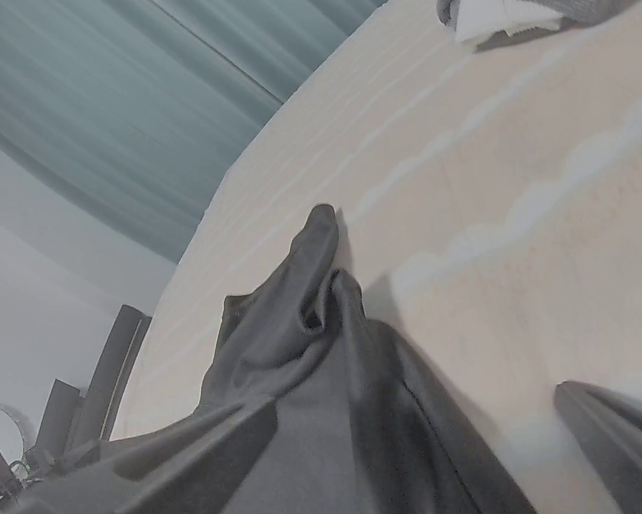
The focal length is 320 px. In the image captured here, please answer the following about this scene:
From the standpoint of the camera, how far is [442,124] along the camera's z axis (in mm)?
174

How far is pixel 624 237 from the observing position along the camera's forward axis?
65mm

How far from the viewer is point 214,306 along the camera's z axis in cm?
39.0

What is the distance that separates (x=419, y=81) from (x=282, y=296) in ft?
0.657

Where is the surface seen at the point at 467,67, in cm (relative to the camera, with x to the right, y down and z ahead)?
(9.5, -13.2, 18.5)

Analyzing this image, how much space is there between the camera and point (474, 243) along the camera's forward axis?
4.47 inches

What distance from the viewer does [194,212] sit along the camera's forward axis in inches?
82.68

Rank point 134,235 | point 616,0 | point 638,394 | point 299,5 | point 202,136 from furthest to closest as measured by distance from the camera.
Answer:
point 134,235, point 202,136, point 299,5, point 616,0, point 638,394

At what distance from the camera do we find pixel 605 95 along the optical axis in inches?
3.37

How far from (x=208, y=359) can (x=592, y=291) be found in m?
0.328

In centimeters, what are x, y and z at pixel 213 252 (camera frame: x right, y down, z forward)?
(-19.7, -0.7, 59.8)

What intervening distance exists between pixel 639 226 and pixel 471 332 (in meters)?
0.063

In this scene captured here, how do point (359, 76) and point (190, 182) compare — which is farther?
point (190, 182)

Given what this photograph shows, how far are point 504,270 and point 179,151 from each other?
1.933m

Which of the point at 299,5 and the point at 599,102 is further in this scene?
the point at 299,5

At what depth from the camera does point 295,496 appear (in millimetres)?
125

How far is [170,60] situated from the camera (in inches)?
52.65

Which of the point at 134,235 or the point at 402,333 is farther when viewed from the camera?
the point at 134,235

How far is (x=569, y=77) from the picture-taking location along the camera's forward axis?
0.105m

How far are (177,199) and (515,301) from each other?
2.209 meters

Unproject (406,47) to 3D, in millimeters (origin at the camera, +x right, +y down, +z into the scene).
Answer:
(90, -250, 331)

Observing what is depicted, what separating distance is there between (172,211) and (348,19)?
1613 mm

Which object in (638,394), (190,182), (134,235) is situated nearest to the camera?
(638,394)
